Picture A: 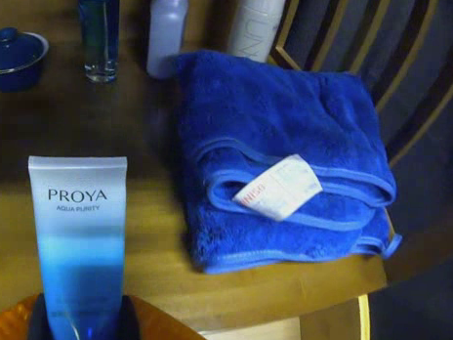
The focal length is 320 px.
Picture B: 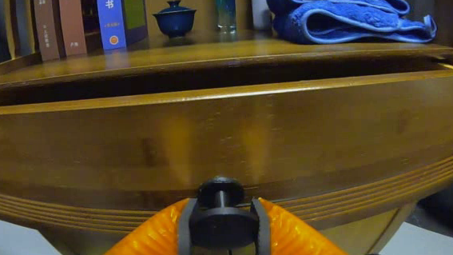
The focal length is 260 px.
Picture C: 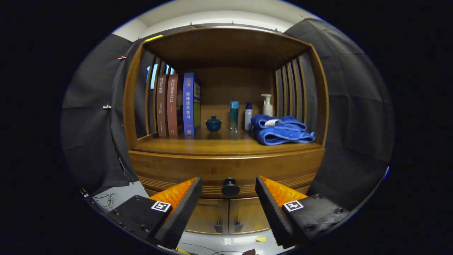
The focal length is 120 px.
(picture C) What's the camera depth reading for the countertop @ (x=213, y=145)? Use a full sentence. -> Relative to the camera, the countertop @ (x=213, y=145) sits at a depth of 30.3 cm.
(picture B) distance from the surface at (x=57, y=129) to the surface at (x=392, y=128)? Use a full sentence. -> The straight-line distance between the surface at (x=57, y=129) and the surface at (x=392, y=128) is 20.8 cm.
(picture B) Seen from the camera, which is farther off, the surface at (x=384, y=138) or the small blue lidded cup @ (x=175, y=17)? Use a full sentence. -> In terms of distance to the camera, between the surface at (x=384, y=138) and the small blue lidded cup @ (x=175, y=17) the larger belongs to the small blue lidded cup @ (x=175, y=17).
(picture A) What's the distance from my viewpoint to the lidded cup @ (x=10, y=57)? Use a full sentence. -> The lidded cup @ (x=10, y=57) has a depth from the camera of 21.5 cm.
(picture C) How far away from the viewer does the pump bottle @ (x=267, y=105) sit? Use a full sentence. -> The pump bottle @ (x=267, y=105) sits 48.6 cm from the camera.
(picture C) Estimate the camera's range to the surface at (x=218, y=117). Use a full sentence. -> The depth of the surface at (x=218, y=117) is 57.9 cm.
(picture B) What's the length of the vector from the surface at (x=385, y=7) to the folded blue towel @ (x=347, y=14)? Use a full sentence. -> The distance of the surface at (x=385, y=7) from the folded blue towel @ (x=347, y=14) is about 6.0 cm.
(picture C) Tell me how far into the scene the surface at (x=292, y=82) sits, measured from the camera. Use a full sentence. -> The surface at (x=292, y=82) sits 39.5 cm from the camera.
